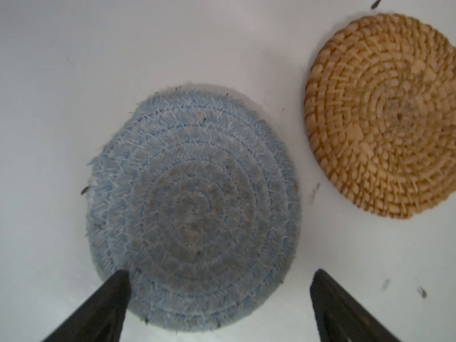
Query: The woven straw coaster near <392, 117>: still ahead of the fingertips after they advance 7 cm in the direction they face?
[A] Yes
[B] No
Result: [B]
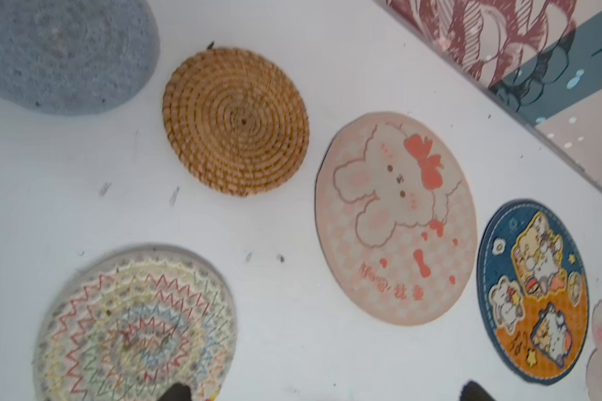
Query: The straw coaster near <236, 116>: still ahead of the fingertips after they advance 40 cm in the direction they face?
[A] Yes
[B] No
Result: [B]
